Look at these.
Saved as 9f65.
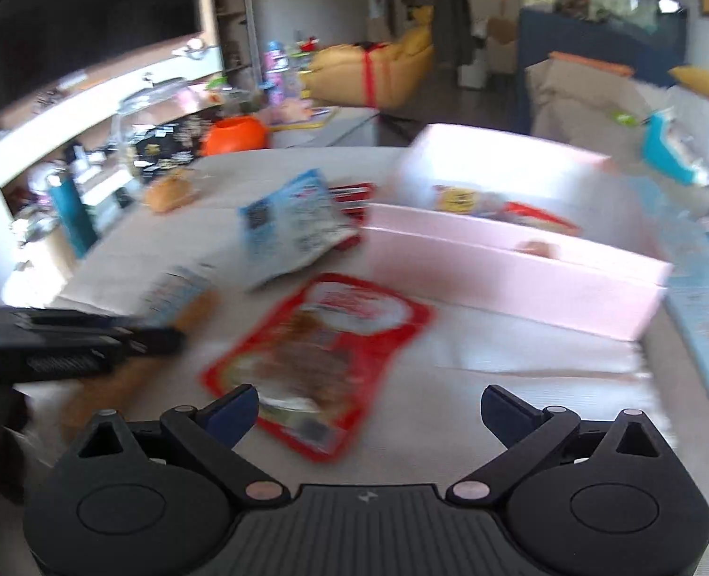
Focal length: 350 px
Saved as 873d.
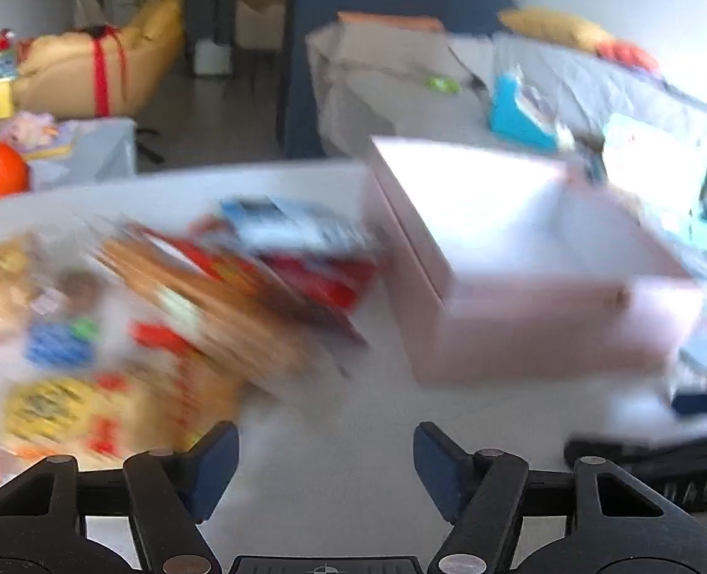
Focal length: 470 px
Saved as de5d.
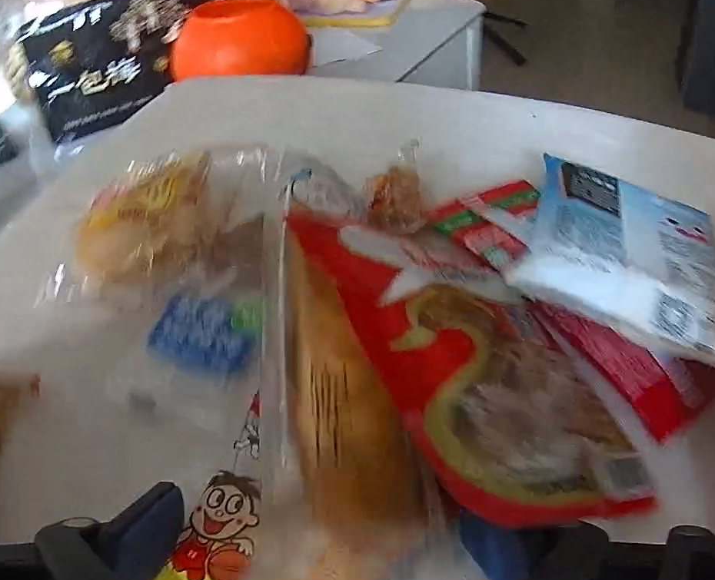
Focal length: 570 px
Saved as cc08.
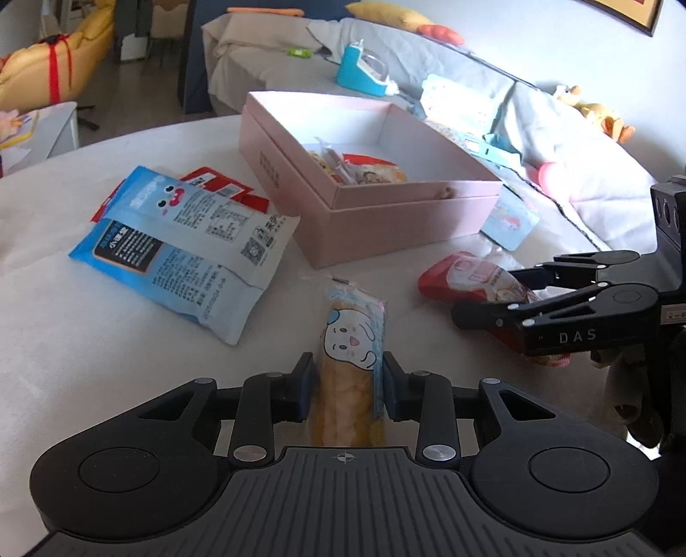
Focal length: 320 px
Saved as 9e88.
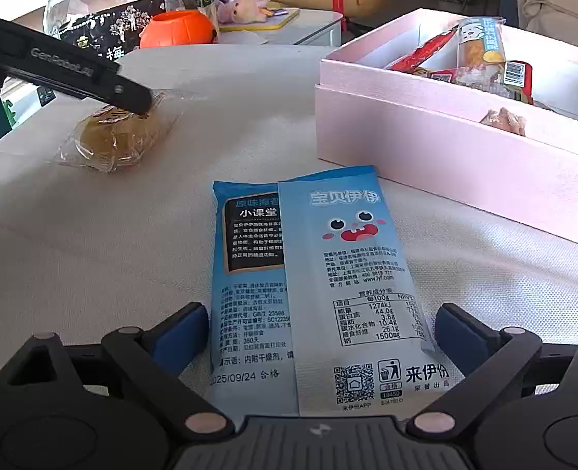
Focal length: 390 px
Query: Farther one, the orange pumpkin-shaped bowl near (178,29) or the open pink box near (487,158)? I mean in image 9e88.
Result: The orange pumpkin-shaped bowl.
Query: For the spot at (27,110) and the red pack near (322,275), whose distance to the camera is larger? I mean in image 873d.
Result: The spot at (27,110).
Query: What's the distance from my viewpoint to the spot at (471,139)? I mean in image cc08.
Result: 75.3 centimetres.
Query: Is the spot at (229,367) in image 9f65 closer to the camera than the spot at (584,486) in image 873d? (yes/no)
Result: No.
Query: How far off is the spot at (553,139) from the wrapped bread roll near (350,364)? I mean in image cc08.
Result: 99.0 centimetres.
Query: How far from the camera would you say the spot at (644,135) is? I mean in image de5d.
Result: 31.6 centimetres.
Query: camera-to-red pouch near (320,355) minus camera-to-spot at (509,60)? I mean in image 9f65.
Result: -196.7 centimetres.
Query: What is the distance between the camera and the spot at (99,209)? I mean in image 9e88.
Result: 21.7 centimetres.
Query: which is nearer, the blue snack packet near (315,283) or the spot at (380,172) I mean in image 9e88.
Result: The blue snack packet near (315,283).
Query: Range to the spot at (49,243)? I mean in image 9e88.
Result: 19.8 centimetres.
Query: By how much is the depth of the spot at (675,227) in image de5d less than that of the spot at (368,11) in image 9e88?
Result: 141.8 centimetres.
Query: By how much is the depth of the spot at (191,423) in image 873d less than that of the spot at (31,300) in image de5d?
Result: 6.2 centimetres.
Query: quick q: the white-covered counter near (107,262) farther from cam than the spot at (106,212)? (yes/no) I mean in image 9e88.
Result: No.
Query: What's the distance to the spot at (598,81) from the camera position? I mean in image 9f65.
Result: 106.7 centimetres.
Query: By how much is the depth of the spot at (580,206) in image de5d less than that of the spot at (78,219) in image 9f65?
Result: 29.7 centimetres.
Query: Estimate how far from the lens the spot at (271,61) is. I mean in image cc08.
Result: 101.1 centimetres.
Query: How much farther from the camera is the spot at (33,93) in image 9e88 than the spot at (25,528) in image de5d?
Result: 61.1 centimetres.
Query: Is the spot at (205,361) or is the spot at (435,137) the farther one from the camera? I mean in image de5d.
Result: The spot at (435,137).
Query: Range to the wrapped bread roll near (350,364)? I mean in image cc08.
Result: 12.2 centimetres.
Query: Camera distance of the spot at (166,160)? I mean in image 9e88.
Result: 25.1 centimetres.
